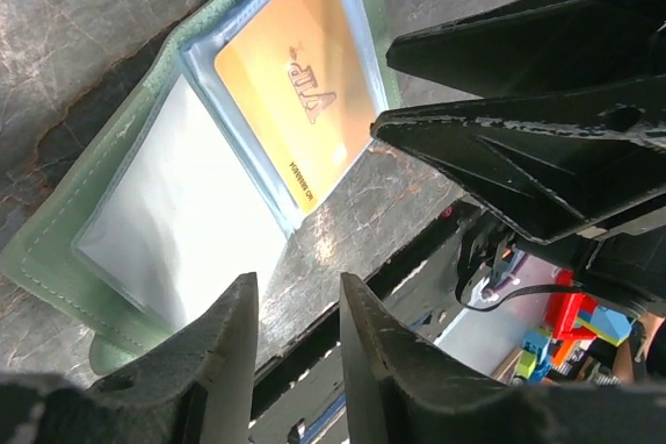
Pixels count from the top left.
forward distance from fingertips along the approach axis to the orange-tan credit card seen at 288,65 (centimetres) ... 7
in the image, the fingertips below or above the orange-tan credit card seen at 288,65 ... below
